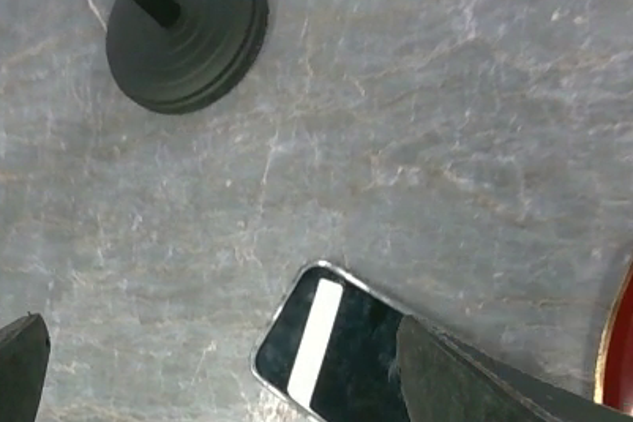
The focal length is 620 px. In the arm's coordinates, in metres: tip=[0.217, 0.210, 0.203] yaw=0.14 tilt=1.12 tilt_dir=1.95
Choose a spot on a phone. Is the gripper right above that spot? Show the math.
Phone: at (324, 356)
Where the gripper would land: (385, 347)
Offset right in the image ≈ -0.032 m
Offset up in the image ≈ -0.005 m
Image right, in the arm's axes = (cos(yaw), sin(yaw)) = (cos(0.14), sin(0.14)) = (0.990, 0.140)
Image up, in the arm's axes = (-sin(yaw), cos(yaw)) = (-0.140, 0.990)
Move = offset right × image right + offset up × image up = -0.032 × (0.990, 0.140) + (-0.005) × (-0.140, 0.990) = (-0.031, -0.009) m
Goal = tip + move = (0.217, 0.210) + (-0.031, -0.009) = (0.186, 0.201) m
Length of the move = √((-0.031)² + (-0.009)²) = 0.032 m
Lined up (within 0.02 m)? 0.032 ≥ 0.02, so no
